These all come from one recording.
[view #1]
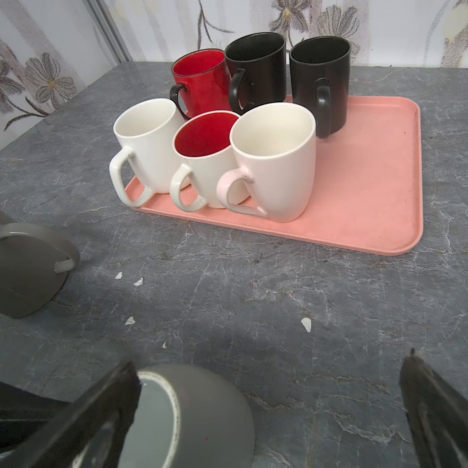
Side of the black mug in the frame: right.
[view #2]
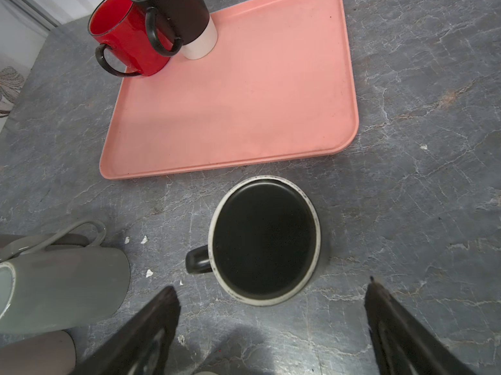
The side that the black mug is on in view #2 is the left.
